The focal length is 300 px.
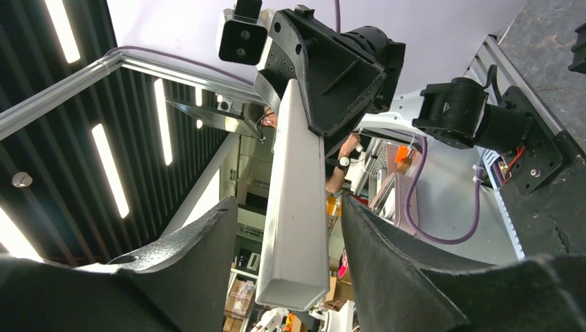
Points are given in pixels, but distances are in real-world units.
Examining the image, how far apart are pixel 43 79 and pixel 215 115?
1904mm

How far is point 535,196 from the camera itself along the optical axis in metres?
0.38

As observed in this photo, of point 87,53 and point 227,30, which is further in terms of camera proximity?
point 87,53

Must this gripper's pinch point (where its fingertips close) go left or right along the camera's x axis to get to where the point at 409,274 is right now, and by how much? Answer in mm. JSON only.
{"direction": "right", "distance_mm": 26}

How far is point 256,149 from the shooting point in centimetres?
424.8

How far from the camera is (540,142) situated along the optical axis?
0.39m

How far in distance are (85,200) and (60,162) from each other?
21.40 inches

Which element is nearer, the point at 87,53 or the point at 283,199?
the point at 283,199

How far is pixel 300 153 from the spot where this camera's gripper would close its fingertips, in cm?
3.0

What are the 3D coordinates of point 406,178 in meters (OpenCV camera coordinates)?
(0.308, 0.033, 0.798)

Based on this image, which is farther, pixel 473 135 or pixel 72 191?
pixel 72 191

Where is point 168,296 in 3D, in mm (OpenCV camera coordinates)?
(-27, 29, 65)

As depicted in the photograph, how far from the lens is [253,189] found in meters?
4.45

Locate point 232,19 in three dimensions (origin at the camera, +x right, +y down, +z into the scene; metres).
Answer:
(-0.052, -0.130, 0.263)

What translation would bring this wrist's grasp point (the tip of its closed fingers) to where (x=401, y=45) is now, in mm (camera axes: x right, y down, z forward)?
(123, -150, 177)

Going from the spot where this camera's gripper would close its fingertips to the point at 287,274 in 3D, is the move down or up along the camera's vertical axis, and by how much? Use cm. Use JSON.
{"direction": "down", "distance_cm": 2.5}

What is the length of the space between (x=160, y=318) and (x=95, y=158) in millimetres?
3084

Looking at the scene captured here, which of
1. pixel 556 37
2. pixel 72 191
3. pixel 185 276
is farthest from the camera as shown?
pixel 72 191

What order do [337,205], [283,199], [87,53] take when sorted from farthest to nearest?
[337,205] > [87,53] > [283,199]

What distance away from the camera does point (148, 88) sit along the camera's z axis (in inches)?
118.35

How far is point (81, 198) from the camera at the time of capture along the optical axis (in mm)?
2584

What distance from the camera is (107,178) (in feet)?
9.17

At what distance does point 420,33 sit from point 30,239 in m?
2.84

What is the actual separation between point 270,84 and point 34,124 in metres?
2.44

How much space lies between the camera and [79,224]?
2671 mm

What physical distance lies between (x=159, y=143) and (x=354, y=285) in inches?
146.47

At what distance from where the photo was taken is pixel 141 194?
3455 mm
